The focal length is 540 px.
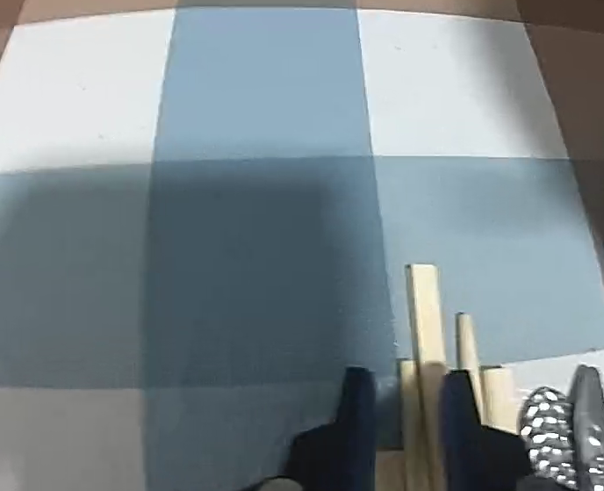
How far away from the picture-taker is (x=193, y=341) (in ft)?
0.421

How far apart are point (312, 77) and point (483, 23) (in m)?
0.069

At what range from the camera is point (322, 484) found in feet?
0.274

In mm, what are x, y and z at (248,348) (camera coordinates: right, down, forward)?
(-13, 24, 128)

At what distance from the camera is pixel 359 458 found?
8.9cm

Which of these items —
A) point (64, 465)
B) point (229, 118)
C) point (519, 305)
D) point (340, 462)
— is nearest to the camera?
point (340, 462)

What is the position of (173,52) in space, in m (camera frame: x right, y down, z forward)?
(-0.043, -0.061, 0.164)

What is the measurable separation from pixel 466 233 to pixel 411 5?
9.0 centimetres

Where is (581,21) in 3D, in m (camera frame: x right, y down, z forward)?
(0.107, -0.091, 0.181)

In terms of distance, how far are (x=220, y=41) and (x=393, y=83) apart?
0.058 meters

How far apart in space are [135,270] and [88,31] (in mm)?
92

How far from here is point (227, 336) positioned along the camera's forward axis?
12.9cm

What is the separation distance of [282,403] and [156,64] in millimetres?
110

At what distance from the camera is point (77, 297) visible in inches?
5.16

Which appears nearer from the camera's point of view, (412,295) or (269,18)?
(412,295)

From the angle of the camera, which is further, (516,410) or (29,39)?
(29,39)

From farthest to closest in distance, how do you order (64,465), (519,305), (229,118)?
(229,118) > (519,305) > (64,465)

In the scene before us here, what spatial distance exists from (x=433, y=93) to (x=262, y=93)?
0.173ft

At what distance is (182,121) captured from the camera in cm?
15.3

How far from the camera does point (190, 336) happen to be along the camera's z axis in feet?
0.422

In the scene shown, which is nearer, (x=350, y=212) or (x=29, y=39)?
(x=350, y=212)

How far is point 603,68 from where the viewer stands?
0.561 feet

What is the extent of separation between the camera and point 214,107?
15.5 centimetres
